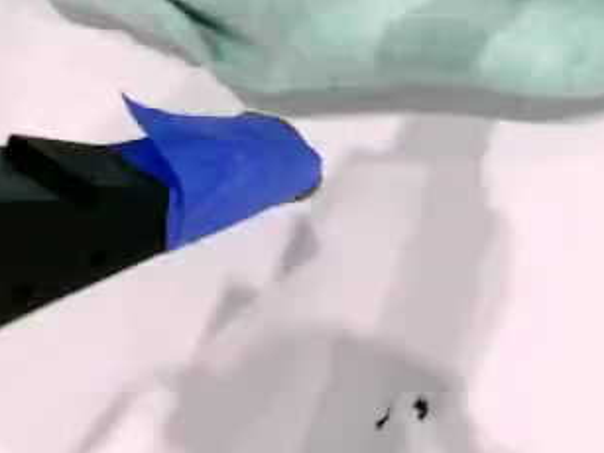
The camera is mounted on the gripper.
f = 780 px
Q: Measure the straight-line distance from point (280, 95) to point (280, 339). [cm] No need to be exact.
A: about 4 centimetres
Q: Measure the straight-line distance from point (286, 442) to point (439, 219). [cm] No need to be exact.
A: about 4 centimetres
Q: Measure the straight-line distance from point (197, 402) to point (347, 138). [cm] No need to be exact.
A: about 5 centimetres
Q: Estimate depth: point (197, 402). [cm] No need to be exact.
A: about 13 centimetres
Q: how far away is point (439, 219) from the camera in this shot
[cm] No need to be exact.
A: about 11 centimetres
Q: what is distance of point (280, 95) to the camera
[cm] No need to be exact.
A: about 13 centimetres
